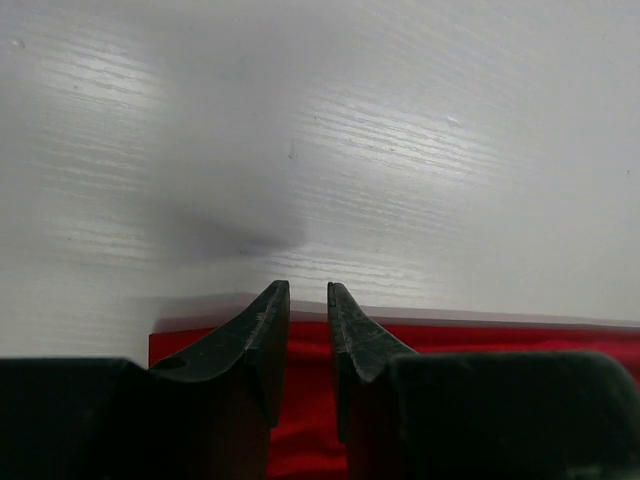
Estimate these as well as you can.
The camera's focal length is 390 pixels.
Need depth of the surface at 524,22 from the camera. Answer in cm.
Answer:
15.8
I'm wondering how far the surface at 625,128 is from the surface at 524,22. Answer in cm.
Answer:
8.4
How far is it from the surface at 475,381 over to the surface at 366,295, in cm?
Answer:
15.6
How much distance lies between the surface at 551,85 and the surface at 595,44, point to point, in cm?
Answer:
2.6
